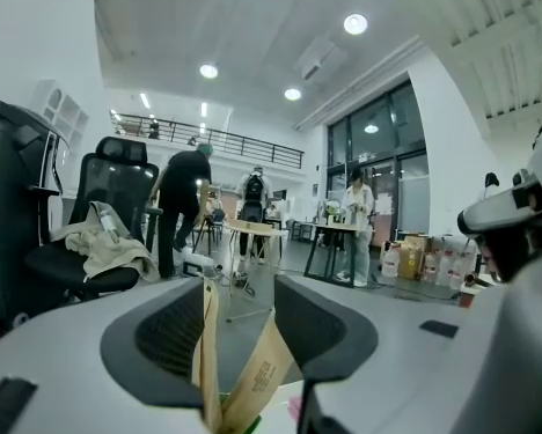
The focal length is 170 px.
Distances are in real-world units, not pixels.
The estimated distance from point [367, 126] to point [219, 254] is 5.29 m.
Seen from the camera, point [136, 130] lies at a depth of 4.58 m.
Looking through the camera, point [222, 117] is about 6.11 m away.
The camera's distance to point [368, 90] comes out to 3.90 m.
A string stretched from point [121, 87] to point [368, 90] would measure 8.62 m.
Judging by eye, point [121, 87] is 3.97 m from the camera.
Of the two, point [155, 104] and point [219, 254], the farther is point [155, 104].
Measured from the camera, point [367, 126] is 4.58 m away.
